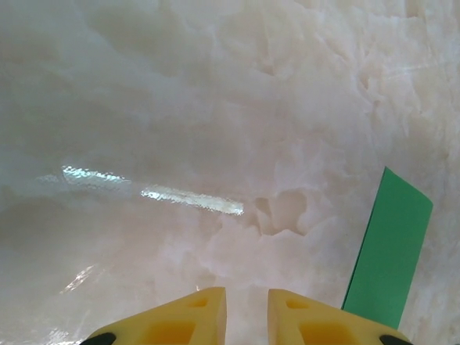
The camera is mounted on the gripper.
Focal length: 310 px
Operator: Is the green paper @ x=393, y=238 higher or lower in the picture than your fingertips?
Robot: The green paper @ x=393, y=238 is higher in the picture.
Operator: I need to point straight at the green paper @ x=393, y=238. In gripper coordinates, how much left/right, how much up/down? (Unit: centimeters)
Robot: It's 12.3 centimeters to the right and 7.7 centimeters down.
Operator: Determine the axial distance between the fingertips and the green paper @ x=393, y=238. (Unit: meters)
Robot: 0.145 meters more.
